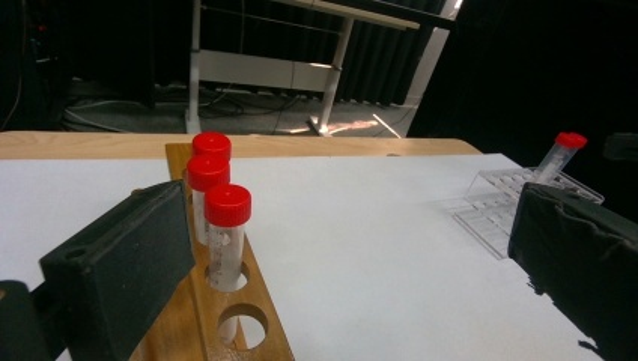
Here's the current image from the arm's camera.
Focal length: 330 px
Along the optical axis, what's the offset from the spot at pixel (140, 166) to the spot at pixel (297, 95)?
2.03 m
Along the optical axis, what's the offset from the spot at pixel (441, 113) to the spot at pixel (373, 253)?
-1.21 m
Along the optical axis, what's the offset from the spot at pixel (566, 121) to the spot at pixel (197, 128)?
0.60 m
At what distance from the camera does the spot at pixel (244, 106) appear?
2.06 m
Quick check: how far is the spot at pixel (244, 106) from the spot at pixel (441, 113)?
1.18 m
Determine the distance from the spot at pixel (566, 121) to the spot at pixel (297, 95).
1.71 m
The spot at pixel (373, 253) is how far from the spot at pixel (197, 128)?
1.52 m
